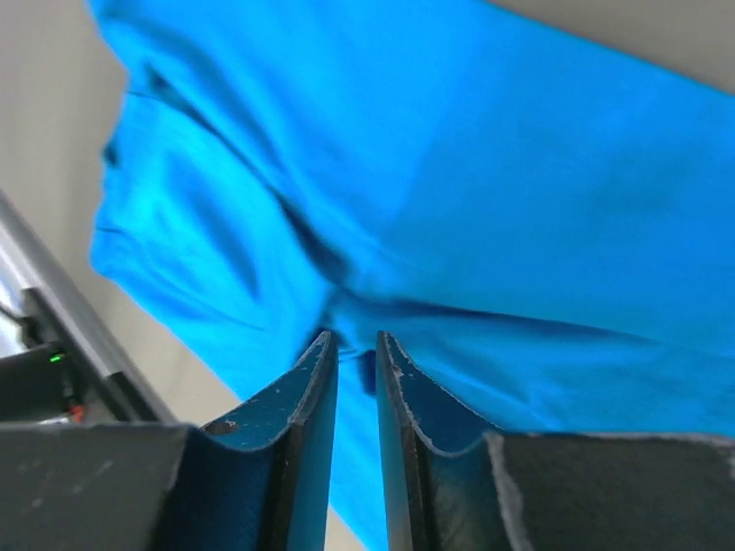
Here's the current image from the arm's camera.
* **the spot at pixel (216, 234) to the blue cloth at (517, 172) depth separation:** 9.1 cm
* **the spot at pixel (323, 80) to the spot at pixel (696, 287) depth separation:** 5.9 cm
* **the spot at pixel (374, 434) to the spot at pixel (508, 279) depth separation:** 5.1 cm
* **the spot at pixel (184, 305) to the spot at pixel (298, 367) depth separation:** 16.0 cm
